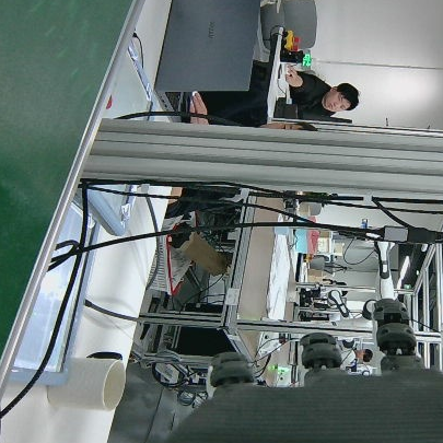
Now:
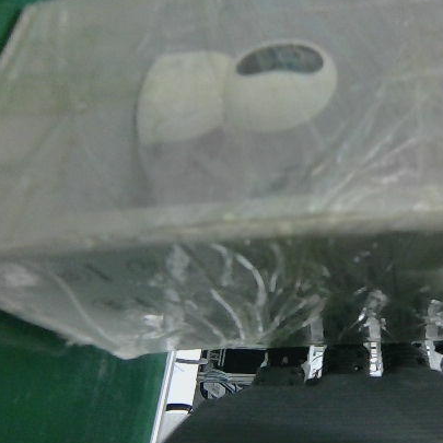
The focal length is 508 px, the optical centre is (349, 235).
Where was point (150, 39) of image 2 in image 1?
out of view
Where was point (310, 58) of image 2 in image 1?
out of view
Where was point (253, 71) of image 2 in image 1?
out of view
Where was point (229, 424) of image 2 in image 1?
on the gripper
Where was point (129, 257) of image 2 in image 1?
out of view
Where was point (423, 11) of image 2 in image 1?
out of view
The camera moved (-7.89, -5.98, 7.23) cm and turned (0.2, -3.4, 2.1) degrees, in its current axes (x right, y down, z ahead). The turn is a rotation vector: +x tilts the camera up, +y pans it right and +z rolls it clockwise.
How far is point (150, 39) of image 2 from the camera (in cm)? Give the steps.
Same point in image 1: out of view, so can't triangulate
Estimated depth: about 13.2 cm
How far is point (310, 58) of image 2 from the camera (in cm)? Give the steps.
Same point in image 1: out of view, so can't triangulate
Estimated depth: about 11.5 cm
